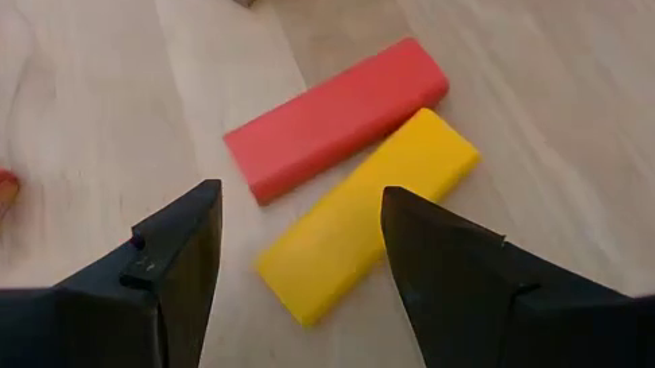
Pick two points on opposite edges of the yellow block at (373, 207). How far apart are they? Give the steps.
True size ≈ 7.4 cm
Edge pixels: (278, 298), (455, 130)
Size in pixels = √((455 − 278)² + (298 − 130)²) = 244 px
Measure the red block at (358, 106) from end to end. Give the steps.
True size ≈ 7.5 cm
Edge pixels: (242, 172), (437, 63)
Size in pixels = √((437 − 242)² + (172 − 63)²) = 223 px
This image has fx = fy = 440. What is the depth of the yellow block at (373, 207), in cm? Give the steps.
Depth = focal length × true size / size in pixels = 440 × 7.4 / 244 = 13.3 cm
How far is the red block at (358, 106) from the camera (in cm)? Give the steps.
Depth = focal length × true size / size in pixels = 440 × 7.5 / 223 = 14.8 cm
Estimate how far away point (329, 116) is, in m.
0.142
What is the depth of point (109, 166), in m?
0.156
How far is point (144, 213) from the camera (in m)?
0.148
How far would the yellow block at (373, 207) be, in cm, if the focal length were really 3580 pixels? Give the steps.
Depth = focal length × true size / size in pixels = 3580 × 7.4 / 244 = 108.6 cm
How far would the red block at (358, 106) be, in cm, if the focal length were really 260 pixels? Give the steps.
Depth = focal length × true size / size in pixels = 260 × 7.5 / 223 = 8.7 cm
